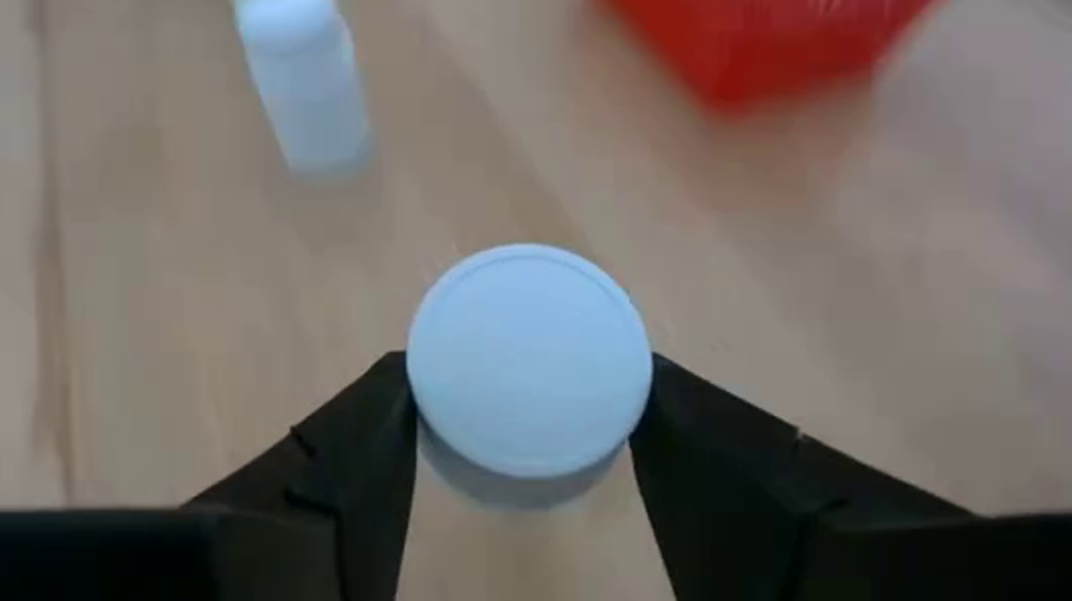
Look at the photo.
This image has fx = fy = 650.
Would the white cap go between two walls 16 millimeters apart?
no

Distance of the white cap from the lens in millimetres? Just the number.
91

